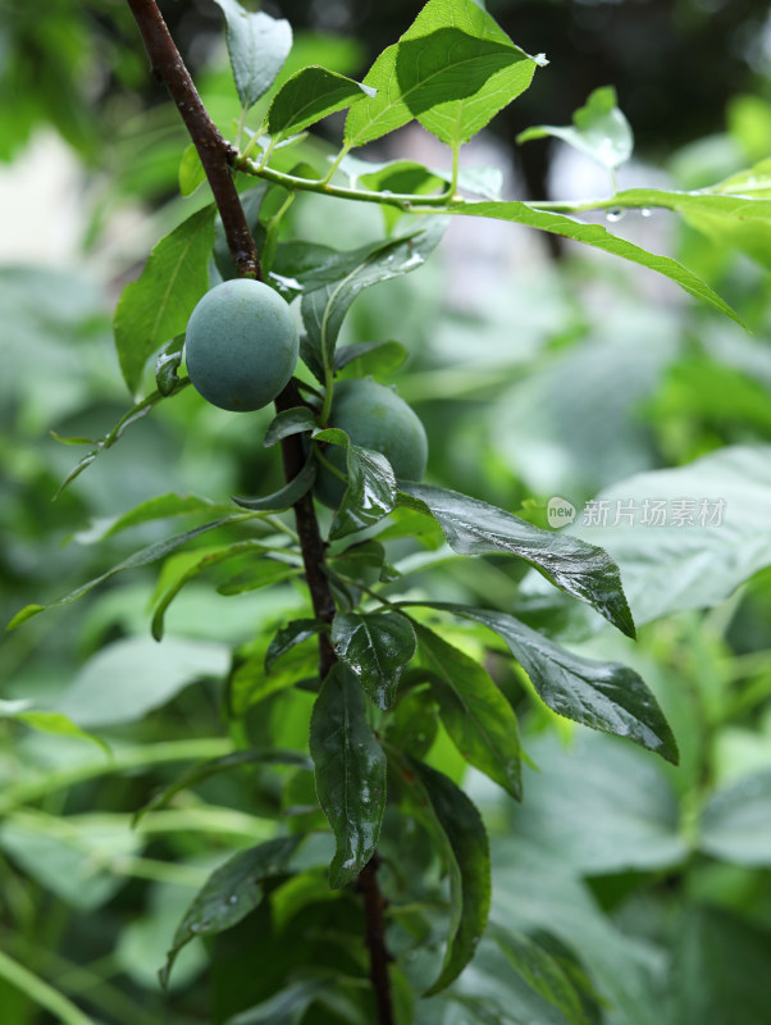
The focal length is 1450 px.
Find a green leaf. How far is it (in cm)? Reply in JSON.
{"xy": [597, 241], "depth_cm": 43.8}
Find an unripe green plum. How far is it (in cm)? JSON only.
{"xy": [241, 345], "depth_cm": 41.3}
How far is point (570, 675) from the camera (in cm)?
44.7
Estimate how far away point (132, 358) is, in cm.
49.9
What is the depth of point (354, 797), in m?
0.421
